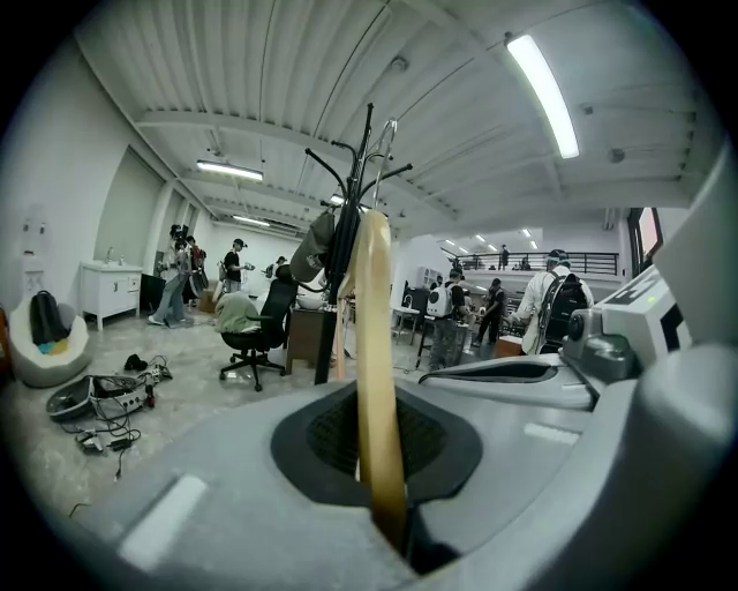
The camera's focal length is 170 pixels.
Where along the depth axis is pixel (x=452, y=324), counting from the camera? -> 2725 millimetres
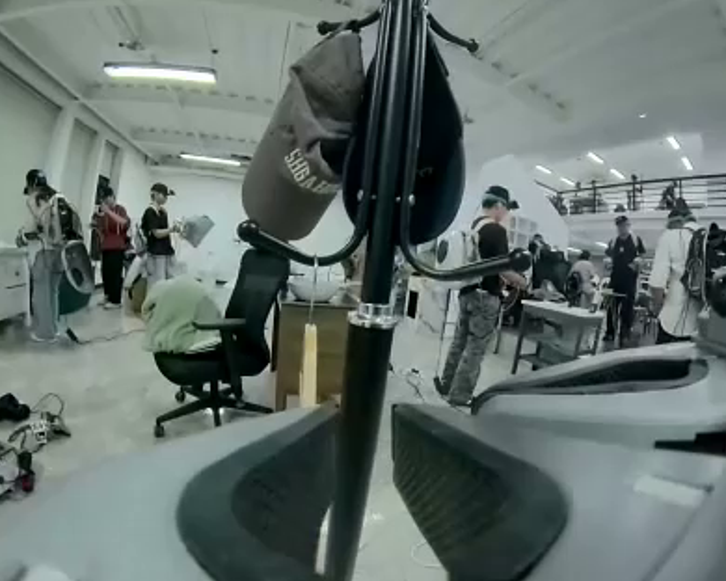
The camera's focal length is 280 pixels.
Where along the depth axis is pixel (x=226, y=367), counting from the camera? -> 1332 millimetres
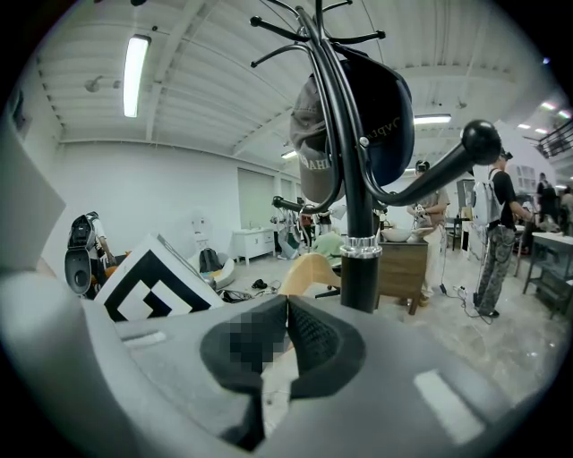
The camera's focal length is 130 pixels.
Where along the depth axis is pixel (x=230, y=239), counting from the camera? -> 3197 millimetres
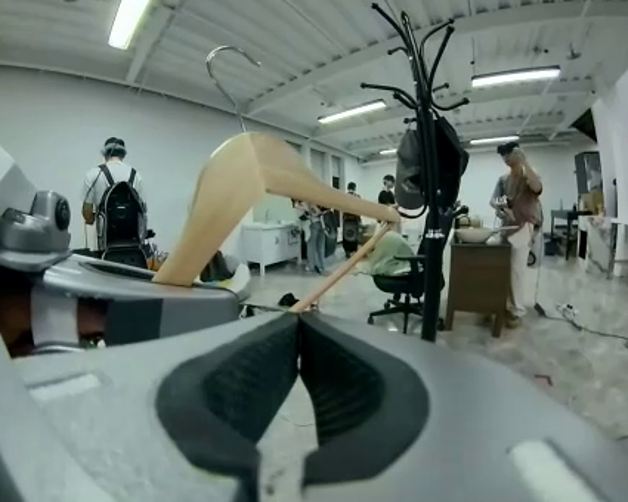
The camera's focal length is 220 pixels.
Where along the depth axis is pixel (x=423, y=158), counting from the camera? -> 612 millimetres
